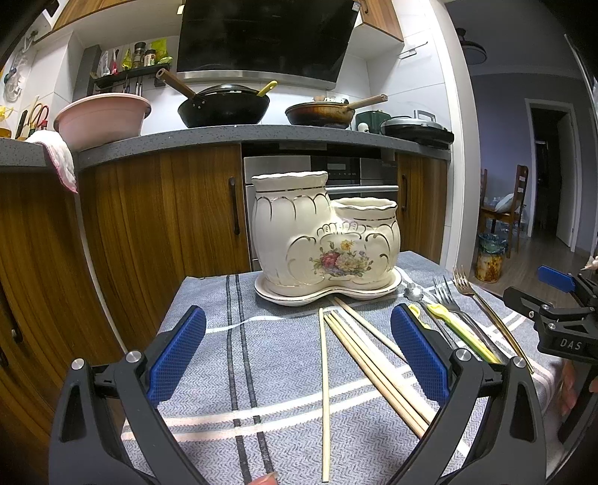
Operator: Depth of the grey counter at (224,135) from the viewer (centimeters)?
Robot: Around 50.3 cm.
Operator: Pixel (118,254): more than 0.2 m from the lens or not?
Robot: Yep.
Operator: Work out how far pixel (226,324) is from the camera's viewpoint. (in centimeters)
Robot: Around 24.0 cm.
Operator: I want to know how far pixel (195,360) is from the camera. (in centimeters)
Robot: Around 17.9 cm.
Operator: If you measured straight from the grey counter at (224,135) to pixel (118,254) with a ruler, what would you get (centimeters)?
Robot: Around 41.5 cm.
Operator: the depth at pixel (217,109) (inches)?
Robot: Around 25.0 in.
